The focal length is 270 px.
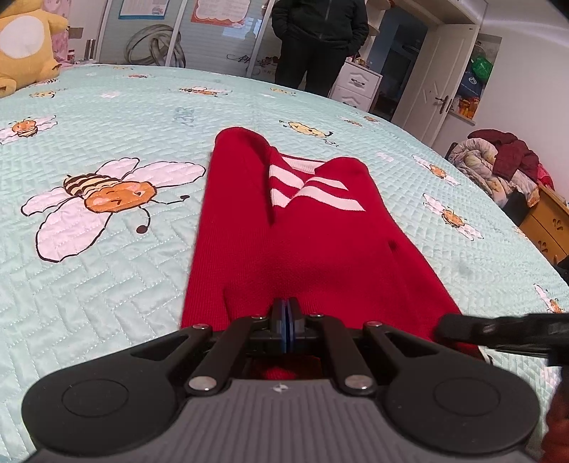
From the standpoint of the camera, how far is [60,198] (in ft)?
0.584

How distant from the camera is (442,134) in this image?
2154 millimetres

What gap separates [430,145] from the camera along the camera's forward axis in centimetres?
219.8

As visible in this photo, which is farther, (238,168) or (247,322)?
(238,168)

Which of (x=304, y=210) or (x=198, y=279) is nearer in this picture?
(x=198, y=279)

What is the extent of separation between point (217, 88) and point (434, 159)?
2.690 ft

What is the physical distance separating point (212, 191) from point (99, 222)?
10.5 centimetres

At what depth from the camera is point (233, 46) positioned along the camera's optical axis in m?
1.659

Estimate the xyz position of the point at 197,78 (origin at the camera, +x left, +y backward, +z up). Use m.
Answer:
(0.300, -0.798, 0.591)

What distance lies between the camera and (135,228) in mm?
182

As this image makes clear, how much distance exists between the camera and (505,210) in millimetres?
1040

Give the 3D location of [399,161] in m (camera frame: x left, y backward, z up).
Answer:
(-0.312, -0.616, 0.208)

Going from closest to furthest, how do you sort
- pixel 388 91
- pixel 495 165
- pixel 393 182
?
1. pixel 393 182
2. pixel 495 165
3. pixel 388 91

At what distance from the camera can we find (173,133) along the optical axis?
34.2 centimetres

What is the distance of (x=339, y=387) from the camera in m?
0.056

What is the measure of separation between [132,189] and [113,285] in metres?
0.114

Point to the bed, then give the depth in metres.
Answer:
(107, 285), 0.138 metres

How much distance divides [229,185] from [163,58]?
2.158 m
